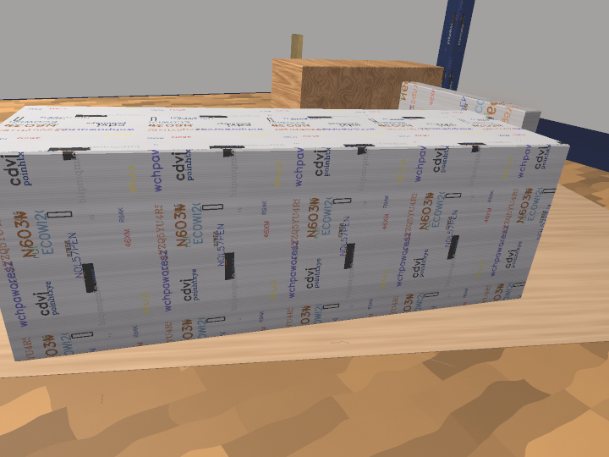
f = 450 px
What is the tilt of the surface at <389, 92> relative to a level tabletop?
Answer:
90 degrees
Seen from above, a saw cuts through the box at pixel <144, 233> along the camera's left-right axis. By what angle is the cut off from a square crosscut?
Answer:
73 degrees
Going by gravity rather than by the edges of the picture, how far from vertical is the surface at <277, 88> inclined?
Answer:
0 degrees
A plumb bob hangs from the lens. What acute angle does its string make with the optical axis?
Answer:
65 degrees
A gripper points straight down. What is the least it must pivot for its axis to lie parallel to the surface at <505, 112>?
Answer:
0 degrees
